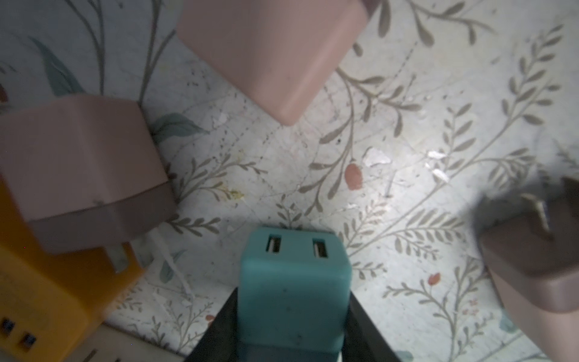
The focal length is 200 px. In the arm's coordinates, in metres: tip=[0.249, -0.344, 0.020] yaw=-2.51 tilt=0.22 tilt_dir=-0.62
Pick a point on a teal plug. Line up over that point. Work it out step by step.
Teal plug: pixel (292, 266)
Going straight down, the gripper lands at: (289, 295)
Offset right in the image ~ 0.003 m
Offset up in the image ~ 0.028 m
Image right, in the arm's axes = (cos(yaw), sin(yaw)) = (cos(-2.51), sin(-2.51)) = (-0.807, -0.590)
Image up, in the arm's axes = (-sin(yaw), cos(yaw)) = (0.590, -0.807)
Move = offset right * image right + offset up * image up = 0.003 * (-0.807, -0.590) + 0.028 * (0.590, -0.807) = (0.014, -0.024) m
New position = tip + move = (0.249, -0.344) + (0.014, -0.024) = (0.263, -0.368) m
Distance to move = sqrt(0.014**2 + (-0.024)**2) = 0.028 m
Lined up before moving (within 0.02 m)? 0.028 >= 0.02, so no
